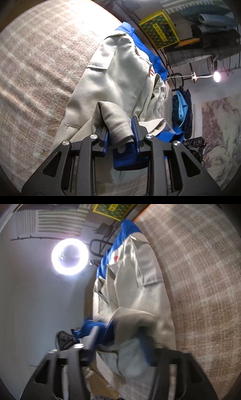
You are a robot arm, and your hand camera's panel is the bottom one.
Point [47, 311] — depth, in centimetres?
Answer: About 193.6 centimetres
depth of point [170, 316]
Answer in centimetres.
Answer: About 13.0 centimetres
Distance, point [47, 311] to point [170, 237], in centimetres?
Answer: About 275.5 centimetres
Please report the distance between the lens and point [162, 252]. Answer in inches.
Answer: About 6.0 inches
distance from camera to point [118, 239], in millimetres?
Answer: About 307 millimetres
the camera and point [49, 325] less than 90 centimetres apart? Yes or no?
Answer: No
